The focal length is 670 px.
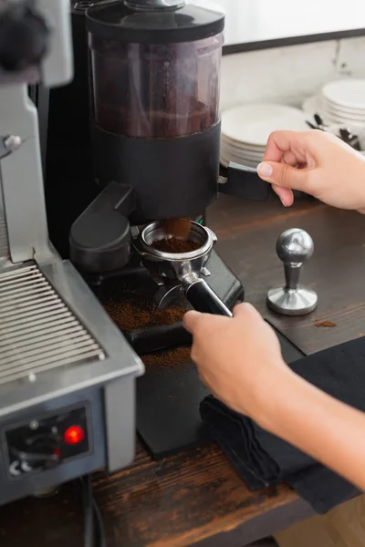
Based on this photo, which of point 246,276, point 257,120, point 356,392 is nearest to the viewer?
point 356,392

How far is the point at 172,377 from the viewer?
78 cm

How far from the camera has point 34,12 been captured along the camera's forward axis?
417 mm

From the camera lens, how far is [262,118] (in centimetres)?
129

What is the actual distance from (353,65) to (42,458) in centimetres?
120

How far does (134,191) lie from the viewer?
70cm

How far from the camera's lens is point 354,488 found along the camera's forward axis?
65cm

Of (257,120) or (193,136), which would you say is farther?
(257,120)

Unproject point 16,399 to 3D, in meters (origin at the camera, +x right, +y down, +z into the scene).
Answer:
(-0.13, 0.10, 0.51)

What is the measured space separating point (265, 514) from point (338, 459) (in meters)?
0.10

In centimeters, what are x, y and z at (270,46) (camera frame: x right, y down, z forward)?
(18, -45, 133)

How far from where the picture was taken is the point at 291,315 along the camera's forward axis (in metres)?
0.90

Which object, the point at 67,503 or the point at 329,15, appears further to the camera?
the point at 329,15

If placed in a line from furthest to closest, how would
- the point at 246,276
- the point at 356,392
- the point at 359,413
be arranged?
the point at 246,276 > the point at 356,392 > the point at 359,413

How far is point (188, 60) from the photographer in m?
0.70

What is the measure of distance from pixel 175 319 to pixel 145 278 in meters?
0.06

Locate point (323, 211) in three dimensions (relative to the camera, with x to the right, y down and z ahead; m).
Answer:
(0.24, -0.11, 1.15)

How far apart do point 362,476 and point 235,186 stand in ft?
1.18

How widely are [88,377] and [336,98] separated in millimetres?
928

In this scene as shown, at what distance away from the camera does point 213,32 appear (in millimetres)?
667

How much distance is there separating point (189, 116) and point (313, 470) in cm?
39

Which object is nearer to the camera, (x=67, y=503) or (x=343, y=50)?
(x=67, y=503)

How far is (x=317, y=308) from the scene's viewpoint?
0.91 metres
